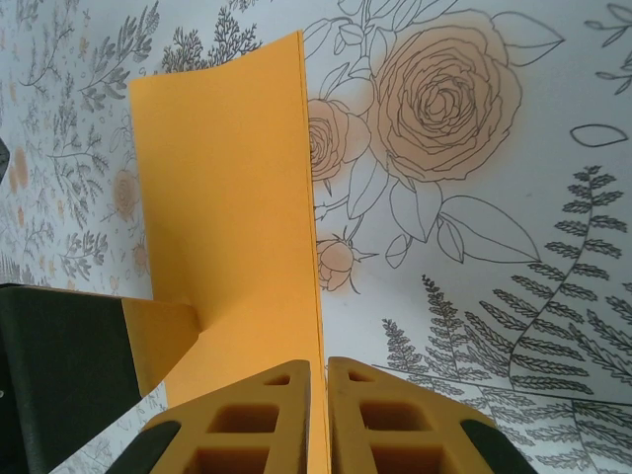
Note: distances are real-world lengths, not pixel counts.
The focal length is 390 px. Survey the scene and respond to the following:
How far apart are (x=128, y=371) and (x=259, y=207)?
7.3cm

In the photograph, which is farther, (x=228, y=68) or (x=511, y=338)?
(x=228, y=68)

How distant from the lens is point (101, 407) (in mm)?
127

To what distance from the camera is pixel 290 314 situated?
0.468 feet

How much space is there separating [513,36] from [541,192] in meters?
0.04

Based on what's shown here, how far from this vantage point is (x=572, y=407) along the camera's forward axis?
0.282 feet

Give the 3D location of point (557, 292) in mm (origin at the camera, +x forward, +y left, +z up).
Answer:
(85, -53, -12)

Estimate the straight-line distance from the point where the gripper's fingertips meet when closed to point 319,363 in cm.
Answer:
4.4

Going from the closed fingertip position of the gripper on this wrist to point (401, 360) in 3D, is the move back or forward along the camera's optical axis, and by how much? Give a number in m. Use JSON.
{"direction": "forward", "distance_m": 0.020}

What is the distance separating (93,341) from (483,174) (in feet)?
0.42

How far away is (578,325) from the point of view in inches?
3.28

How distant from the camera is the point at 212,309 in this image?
17.7 cm

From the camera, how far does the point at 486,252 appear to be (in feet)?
0.31

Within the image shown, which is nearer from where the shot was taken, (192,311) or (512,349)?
(512,349)

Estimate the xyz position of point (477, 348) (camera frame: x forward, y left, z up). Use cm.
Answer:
(9.9, -4.1, -2.8)

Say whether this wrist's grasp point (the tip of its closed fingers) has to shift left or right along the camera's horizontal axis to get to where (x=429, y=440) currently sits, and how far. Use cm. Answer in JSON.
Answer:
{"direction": "right", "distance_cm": 1.7}

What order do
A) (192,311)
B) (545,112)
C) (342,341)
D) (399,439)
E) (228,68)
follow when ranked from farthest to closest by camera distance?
(192,311) → (228,68) → (342,341) → (545,112) → (399,439)

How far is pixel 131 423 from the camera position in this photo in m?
0.26

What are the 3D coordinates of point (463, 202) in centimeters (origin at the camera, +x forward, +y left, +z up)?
(9.6, -3.6, 0.8)

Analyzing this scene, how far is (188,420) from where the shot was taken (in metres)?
0.07

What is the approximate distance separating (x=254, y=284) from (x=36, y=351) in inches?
2.88

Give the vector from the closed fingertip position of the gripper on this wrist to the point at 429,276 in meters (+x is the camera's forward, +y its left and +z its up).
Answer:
(0.011, -0.030, 0.023)

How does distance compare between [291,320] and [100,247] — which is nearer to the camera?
[291,320]

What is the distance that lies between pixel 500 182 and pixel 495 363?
0.147 feet

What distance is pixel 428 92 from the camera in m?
0.10

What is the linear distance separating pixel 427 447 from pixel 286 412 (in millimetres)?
24

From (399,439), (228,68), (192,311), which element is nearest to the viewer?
(399,439)
